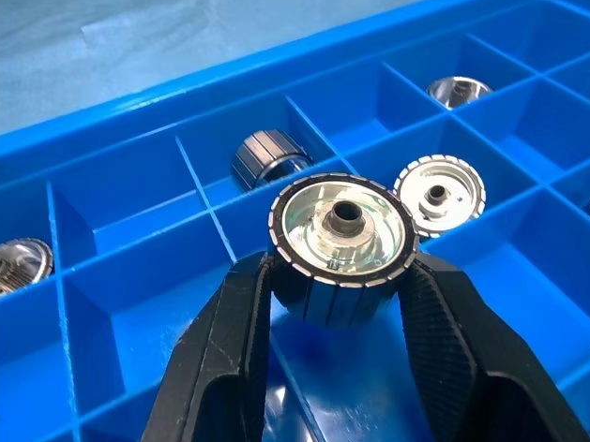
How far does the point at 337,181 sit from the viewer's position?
104mm

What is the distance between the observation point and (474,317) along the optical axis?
0.07 metres

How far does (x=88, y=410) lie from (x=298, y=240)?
7.4cm

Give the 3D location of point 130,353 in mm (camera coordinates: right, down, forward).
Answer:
(-62, 50, 138)

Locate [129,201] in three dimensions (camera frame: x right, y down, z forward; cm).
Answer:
(-7.4, -0.9, 16.4)

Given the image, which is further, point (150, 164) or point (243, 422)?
point (150, 164)

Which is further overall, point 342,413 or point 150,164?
point 150,164

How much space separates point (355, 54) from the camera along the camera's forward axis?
16.7cm

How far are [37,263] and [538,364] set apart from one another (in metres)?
0.16

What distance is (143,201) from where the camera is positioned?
0.549 ft

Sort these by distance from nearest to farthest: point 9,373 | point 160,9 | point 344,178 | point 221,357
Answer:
point 221,357, point 344,178, point 9,373, point 160,9

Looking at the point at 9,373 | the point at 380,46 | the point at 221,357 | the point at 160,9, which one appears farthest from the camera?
the point at 160,9

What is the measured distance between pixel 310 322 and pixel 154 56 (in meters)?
0.29

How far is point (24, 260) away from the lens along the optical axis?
13.8 centimetres

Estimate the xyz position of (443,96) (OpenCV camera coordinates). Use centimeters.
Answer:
(7.5, -6.3, 18.7)

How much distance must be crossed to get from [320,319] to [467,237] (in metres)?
0.07

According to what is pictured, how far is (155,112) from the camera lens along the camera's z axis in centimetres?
14.3

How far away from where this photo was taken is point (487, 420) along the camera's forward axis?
0.210 feet

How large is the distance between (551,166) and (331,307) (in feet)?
0.52

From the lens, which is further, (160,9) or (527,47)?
(160,9)

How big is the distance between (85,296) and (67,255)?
0.02 m

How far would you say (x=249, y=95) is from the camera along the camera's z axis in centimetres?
15.4

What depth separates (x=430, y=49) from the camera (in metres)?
0.18
